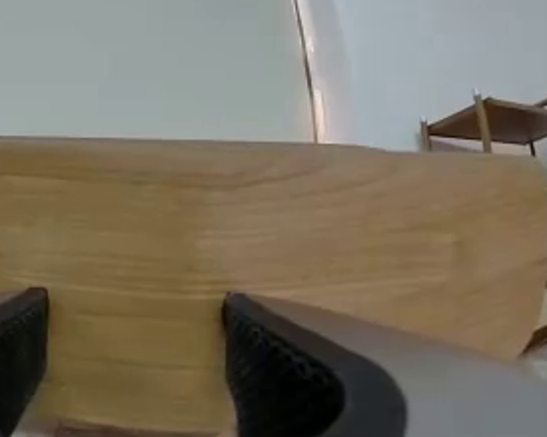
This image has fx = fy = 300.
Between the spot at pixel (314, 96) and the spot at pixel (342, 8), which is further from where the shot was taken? The spot at pixel (314, 96).
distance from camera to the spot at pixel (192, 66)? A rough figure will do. 99 cm.
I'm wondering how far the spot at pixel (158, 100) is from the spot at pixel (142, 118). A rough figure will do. 9 cm.
